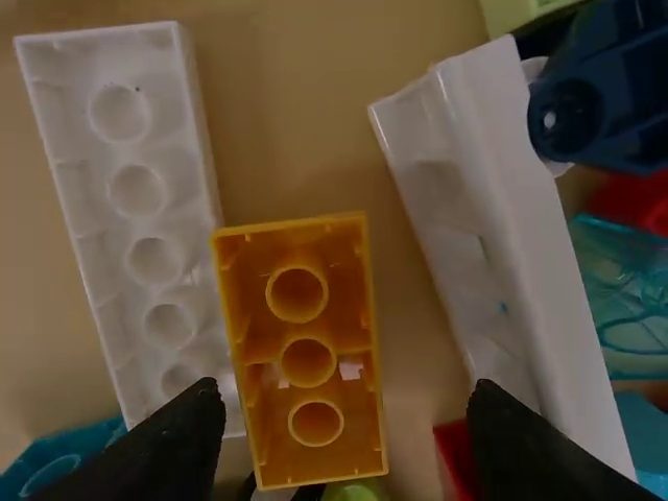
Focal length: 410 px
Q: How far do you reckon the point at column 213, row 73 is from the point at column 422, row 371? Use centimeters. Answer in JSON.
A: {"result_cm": 9.6}
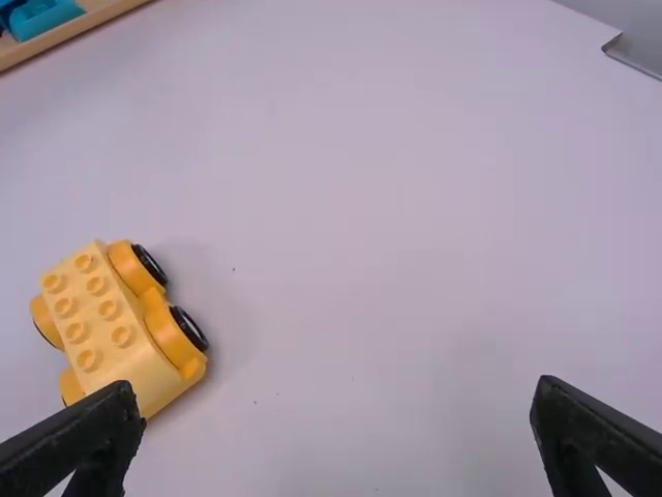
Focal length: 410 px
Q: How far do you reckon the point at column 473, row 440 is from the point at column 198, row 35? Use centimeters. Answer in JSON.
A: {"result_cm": 37.1}
